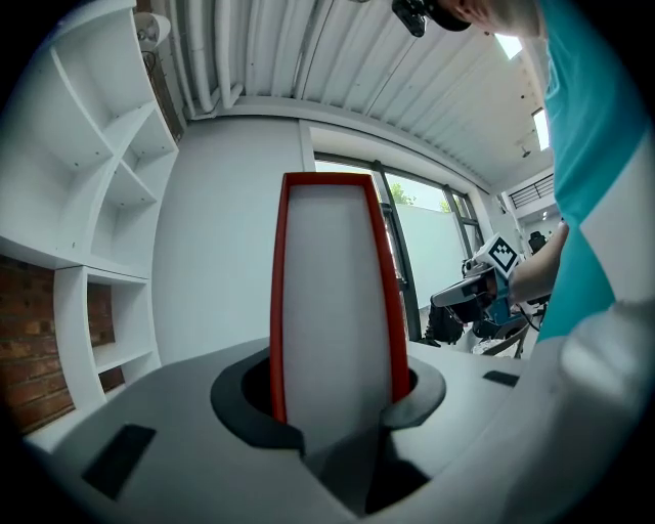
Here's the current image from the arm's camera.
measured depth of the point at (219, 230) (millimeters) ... 802
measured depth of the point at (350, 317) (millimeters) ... 79
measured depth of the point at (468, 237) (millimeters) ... 2256
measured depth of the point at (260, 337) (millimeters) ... 764
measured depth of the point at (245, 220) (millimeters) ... 862
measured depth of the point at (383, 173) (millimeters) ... 1677
